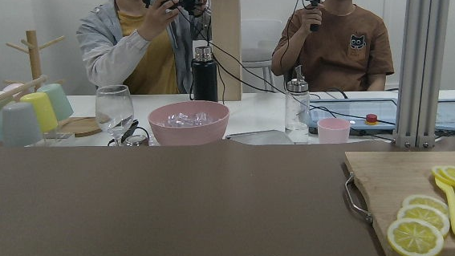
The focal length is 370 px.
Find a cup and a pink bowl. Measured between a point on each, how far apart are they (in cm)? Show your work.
Cup: pixel (332, 129), depth ≈ 82.9 cm
Pink bowl: pixel (168, 136), depth ≈ 82.5 cm
Offset across the image ≈ 36.3 cm
Depth offset = 82.9 - 82.5 = 0.4 cm
Total distance = sqrt(offset across the image^2 + depth offset^2) = sqrt(36.3^2 + 0.4^2) = 36.3 cm
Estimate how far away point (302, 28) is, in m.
1.504
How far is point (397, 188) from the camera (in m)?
0.519
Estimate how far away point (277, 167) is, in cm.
62.0
